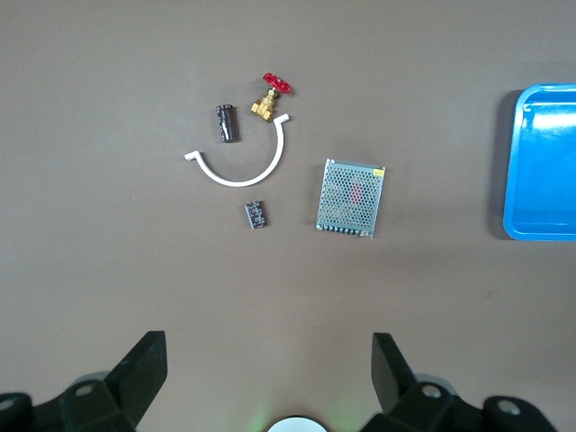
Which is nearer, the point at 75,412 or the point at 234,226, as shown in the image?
the point at 75,412

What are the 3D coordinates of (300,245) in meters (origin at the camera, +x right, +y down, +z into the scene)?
(0.018, 0.048, 0.664)

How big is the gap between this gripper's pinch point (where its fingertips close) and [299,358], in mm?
581

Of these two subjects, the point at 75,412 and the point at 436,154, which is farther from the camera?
the point at 436,154

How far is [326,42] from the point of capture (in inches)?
23.72

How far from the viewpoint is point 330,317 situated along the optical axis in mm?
685

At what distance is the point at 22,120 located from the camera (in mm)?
648

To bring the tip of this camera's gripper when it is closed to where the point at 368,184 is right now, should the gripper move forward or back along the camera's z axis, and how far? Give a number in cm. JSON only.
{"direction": "forward", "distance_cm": 43.8}

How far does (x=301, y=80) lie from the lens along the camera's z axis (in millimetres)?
615

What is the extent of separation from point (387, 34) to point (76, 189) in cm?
63.9

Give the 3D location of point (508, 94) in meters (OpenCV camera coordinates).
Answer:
(0.379, -0.218, 0.603)

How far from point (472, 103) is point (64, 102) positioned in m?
0.738

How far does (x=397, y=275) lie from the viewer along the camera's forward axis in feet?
2.182

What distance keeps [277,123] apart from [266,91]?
0.067m

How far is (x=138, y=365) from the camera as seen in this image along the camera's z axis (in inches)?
4.84

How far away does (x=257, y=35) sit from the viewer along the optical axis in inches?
23.85

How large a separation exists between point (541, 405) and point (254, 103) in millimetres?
810

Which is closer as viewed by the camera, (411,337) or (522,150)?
(522,150)

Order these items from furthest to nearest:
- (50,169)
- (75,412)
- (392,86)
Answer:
1. (50,169)
2. (392,86)
3. (75,412)

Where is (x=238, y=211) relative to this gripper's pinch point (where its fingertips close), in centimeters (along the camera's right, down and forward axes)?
(-8.9, -7.7, 49.5)

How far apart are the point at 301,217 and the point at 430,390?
1.819 feet

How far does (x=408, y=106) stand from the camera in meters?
0.614

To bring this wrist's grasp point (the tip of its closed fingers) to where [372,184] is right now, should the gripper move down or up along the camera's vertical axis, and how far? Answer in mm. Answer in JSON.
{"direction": "up", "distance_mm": 124}

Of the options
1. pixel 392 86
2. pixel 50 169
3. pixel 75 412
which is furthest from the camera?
pixel 50 169

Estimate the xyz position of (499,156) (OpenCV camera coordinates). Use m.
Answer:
(0.375, -0.114, 0.621)

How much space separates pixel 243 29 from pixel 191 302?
1.703 feet

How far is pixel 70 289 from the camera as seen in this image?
0.700 meters
